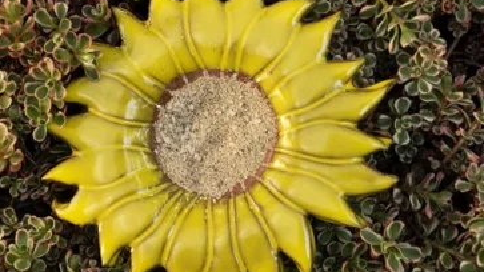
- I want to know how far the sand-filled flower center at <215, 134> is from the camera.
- 513 millimetres.
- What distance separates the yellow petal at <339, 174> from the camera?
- 512 millimetres.
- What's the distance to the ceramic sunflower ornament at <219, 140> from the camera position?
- 513 millimetres.
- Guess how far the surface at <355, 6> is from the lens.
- 539 millimetres.
